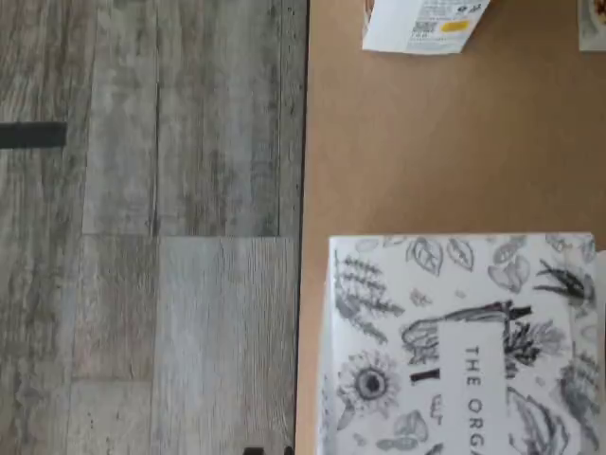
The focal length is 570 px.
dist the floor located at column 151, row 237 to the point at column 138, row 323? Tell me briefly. Best guess: 59mm.
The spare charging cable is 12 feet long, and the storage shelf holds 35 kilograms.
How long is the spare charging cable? The spare charging cable is 12 feet long.
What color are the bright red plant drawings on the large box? They're black and grey, not red.
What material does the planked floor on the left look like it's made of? Wood
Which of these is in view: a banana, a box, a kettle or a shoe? Box
